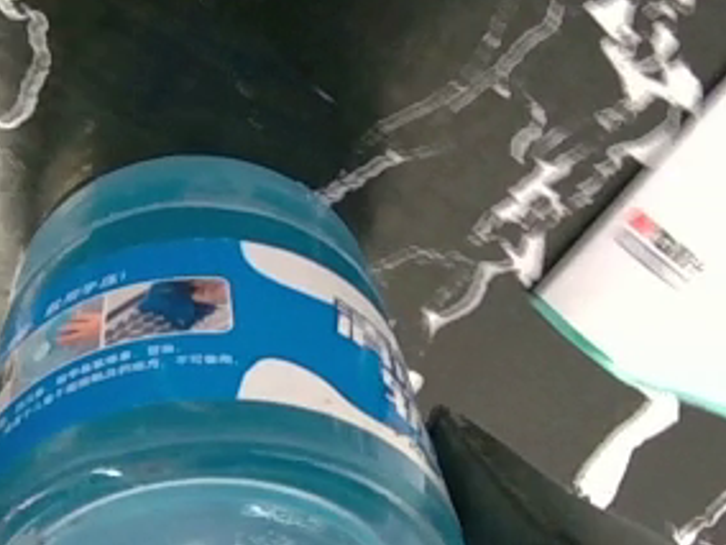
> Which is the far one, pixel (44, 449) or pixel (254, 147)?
pixel (254, 147)
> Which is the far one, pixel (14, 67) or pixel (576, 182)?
pixel (576, 182)
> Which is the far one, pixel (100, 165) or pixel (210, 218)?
pixel (100, 165)
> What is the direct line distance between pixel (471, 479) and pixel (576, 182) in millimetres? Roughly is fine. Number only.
69
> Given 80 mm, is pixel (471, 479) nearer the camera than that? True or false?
false
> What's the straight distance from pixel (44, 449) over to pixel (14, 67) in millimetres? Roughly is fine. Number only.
73
